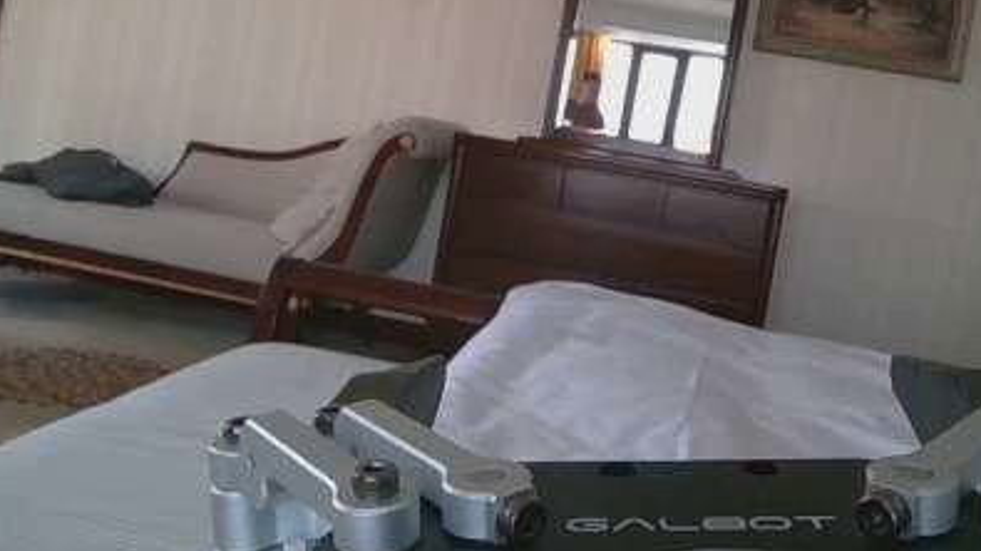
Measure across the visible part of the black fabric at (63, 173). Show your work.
True size ≈ 52.8 cm
Opposite edges: (4, 168), (145, 180)
Apparent size = √((145 − 4)² + (180 − 168)²) = 142 px
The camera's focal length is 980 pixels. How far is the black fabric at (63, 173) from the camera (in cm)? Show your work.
Distance from the camera = focal length × true size ÷ apparent size = 980 × 52.8 ÷ 142 = 364.4 cm
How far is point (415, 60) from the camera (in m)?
3.840
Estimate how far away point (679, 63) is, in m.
3.720
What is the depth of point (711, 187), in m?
3.298
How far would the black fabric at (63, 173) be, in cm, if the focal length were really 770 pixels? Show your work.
Distance from the camera = focal length × true size ÷ apparent size = 770 × 52.8 ÷ 142 = 286.3 cm
